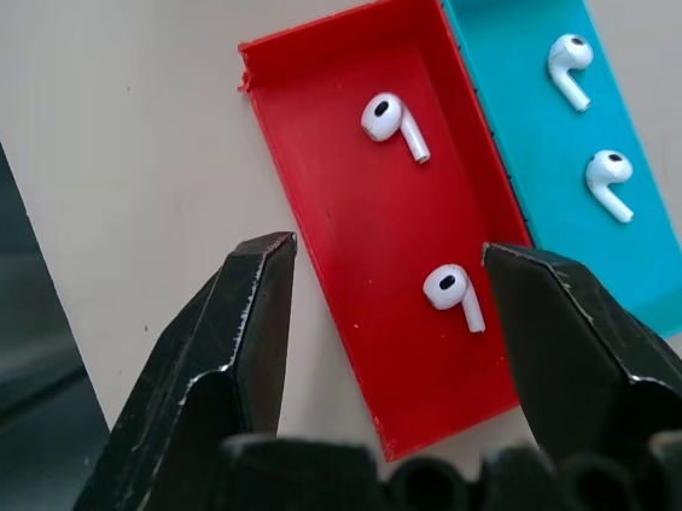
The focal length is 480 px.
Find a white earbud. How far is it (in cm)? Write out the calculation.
Location: (448, 287)
Opposite edges: (441, 309), (475, 292)
Size in the image = √((475 − 441)² + (309 − 292)²) = 38 px
True size ≈ 1.5 cm
Distance = focal length × true size ÷ size in the image = 480 × 1.5 ÷ 38 = 18.9 cm
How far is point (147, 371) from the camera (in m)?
0.062
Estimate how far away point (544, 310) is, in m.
0.077
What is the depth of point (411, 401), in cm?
18.2
